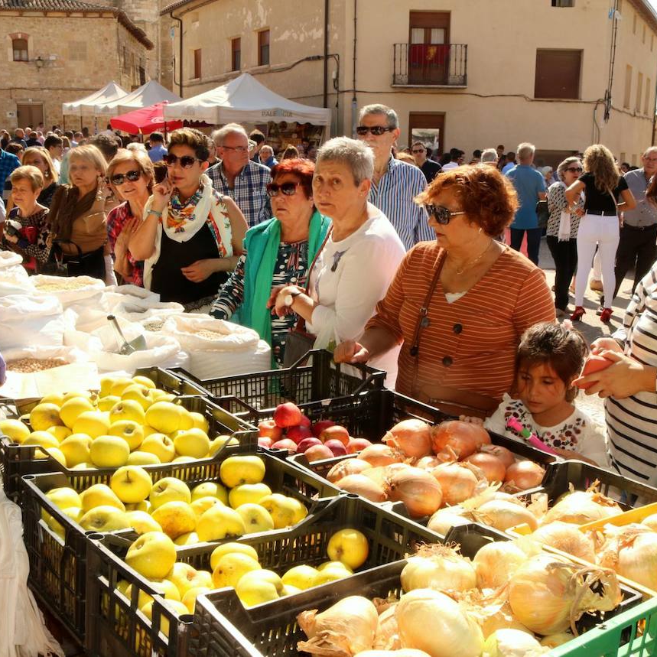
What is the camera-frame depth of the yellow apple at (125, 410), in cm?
255.9
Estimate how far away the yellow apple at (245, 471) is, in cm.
227.7
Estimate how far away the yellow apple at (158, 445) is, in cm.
238.9
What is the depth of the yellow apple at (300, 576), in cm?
175.4
